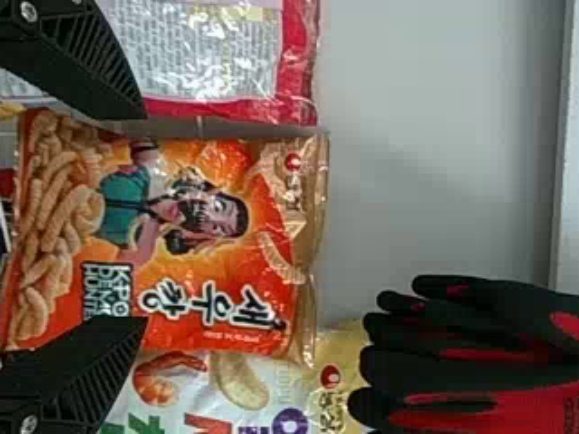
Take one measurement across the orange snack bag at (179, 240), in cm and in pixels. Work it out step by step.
Real size ≈ 20.3 cm
Opposite edges: (16, 227), (315, 252)
Apparent size = √((315 − 16)² + (252 − 227)²) = 300 px
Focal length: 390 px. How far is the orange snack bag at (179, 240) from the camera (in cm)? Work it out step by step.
Depth = focal length × real size ÷ apparent size = 390 × 20.3 ÷ 300 = 26.4 cm
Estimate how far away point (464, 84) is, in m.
0.26
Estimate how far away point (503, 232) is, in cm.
26.8
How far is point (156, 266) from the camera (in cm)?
26.1
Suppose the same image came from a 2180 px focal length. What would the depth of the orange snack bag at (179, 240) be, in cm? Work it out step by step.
Depth = focal length × real size ÷ apparent size = 2180 × 20.3 ÷ 300 = 147.5 cm
